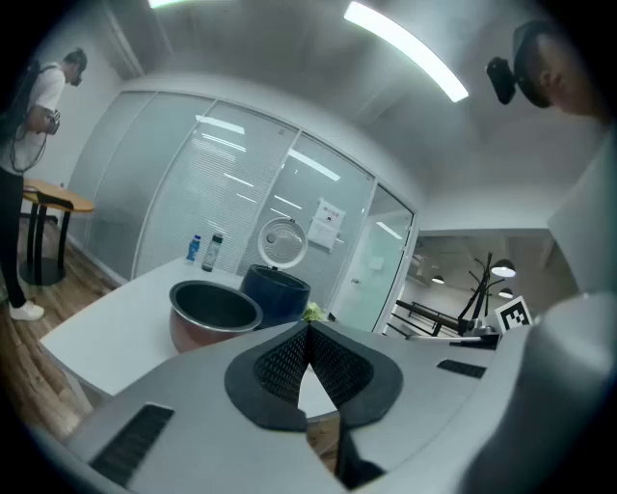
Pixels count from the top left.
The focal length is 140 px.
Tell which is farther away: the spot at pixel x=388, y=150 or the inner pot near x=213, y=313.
the spot at pixel x=388, y=150
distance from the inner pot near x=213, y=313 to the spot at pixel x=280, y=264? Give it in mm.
around 402 mm
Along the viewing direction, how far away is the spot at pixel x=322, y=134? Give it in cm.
around 148.6 cm
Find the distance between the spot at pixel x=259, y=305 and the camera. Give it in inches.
around 18.1 in
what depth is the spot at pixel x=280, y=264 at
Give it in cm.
around 73.7 cm
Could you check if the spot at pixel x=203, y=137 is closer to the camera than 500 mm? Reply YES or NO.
NO
